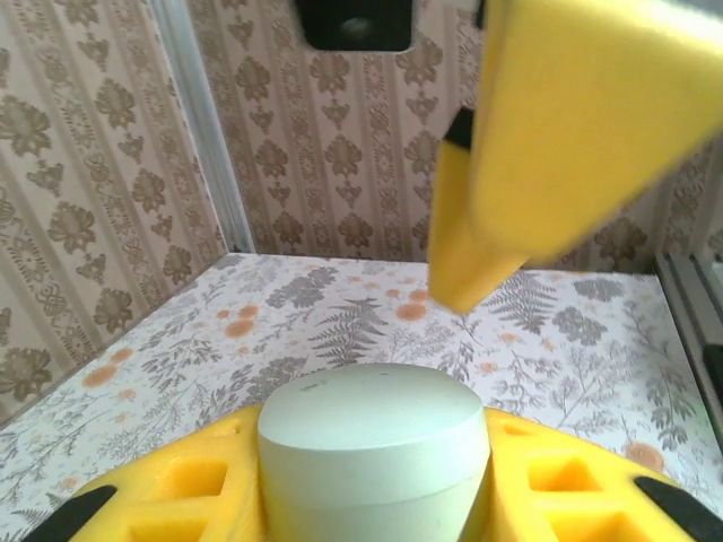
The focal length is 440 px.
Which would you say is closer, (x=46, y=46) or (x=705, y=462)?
(x=705, y=462)

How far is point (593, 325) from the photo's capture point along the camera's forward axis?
51.4 cm

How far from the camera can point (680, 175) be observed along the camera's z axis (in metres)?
0.57

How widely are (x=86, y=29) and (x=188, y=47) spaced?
155 mm

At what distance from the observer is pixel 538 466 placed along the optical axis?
0.224ft

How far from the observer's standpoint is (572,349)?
1.591ft

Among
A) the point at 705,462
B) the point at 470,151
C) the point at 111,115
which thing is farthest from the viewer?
the point at 111,115

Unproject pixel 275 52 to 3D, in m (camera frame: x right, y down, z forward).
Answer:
(-0.142, -0.344, 0.687)

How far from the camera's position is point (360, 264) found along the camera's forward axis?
72.9 cm

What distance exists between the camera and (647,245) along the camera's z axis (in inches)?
24.75

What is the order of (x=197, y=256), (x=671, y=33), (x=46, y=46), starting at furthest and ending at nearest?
(x=197, y=256) → (x=46, y=46) → (x=671, y=33)

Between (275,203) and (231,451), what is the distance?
0.80m

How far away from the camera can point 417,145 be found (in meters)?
0.68

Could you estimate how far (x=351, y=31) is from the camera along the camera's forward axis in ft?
0.50

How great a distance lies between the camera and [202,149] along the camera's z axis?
79.8 centimetres

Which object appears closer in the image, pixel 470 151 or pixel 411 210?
pixel 470 151

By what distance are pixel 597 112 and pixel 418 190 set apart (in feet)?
2.20

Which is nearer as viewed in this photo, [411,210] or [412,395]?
[412,395]

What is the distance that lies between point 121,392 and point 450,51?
61.0 centimetres

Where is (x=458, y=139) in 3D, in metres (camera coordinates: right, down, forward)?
(0.034, -0.049, 0.162)

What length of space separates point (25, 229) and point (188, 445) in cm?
62.3

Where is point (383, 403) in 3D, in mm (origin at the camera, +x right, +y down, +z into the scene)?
(3, 21, 70)
